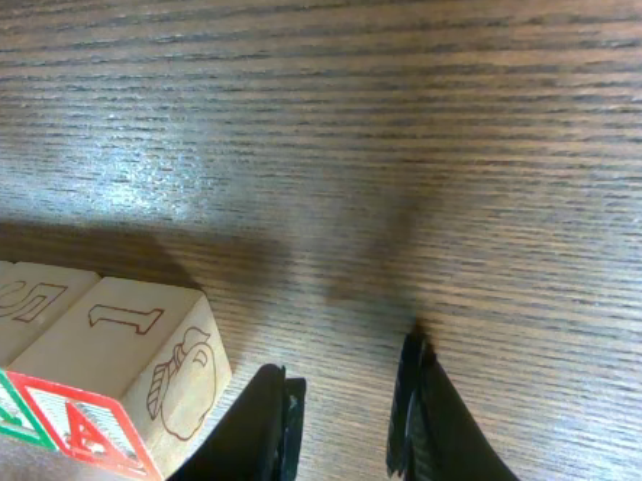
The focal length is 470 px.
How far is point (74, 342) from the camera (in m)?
0.097
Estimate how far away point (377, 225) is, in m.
0.083
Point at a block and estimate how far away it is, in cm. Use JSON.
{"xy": [122, 377], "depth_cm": 8.9}
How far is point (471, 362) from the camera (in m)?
0.092
